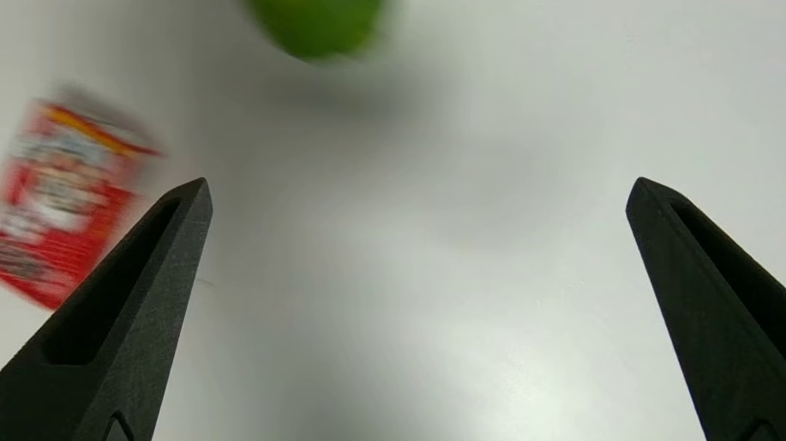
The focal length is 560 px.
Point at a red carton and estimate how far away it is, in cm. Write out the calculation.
Location: (62, 198)
Opposite edges: (10, 285), (102, 119)
Size in pixels = sqrt((102 - 10)**2 + (285 - 119)**2) = 190 px
Real size ~ 8.6 cm
Depth = focal length * real size / size in pixels = 560 * 8.6 / 190 = 25.3 cm
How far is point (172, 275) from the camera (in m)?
0.10
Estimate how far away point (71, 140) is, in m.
0.25
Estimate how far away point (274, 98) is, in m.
0.29
